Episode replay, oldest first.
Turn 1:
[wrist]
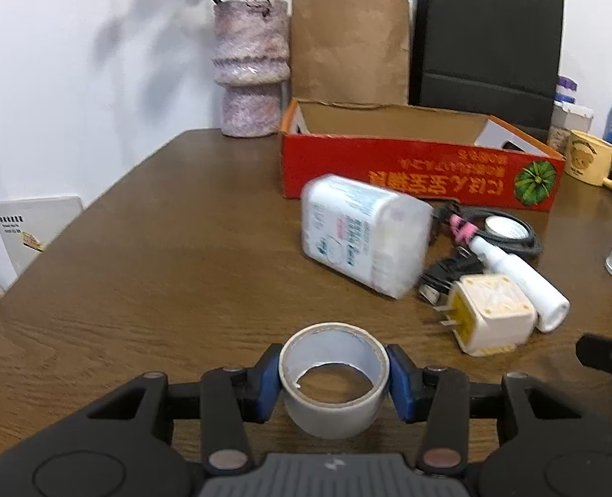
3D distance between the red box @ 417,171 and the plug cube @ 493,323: 22 cm
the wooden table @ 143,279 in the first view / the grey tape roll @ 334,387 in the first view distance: 17 cm
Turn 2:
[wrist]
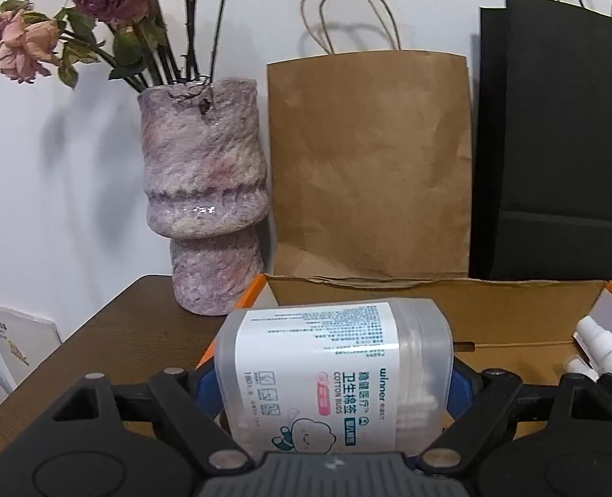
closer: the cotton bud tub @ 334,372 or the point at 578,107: the cotton bud tub @ 334,372
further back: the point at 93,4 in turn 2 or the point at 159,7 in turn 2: the point at 159,7 in turn 2
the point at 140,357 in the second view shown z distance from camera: 32 cm
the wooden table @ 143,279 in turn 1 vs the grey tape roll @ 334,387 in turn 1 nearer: the grey tape roll
